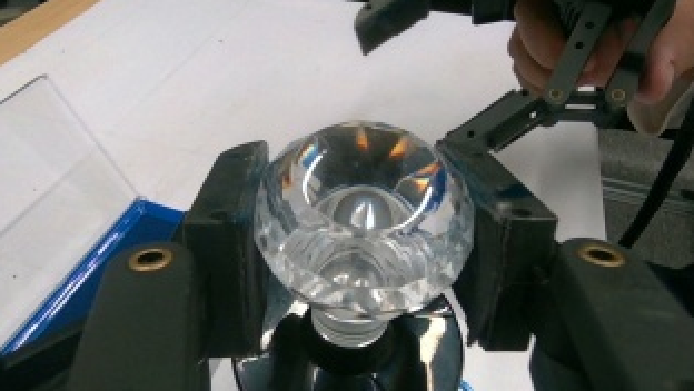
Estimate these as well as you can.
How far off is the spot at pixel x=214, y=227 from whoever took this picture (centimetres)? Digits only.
7.7

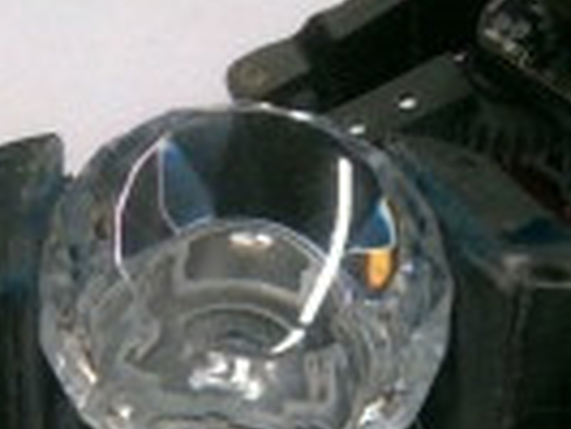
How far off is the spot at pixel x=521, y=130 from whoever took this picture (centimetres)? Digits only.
17.4

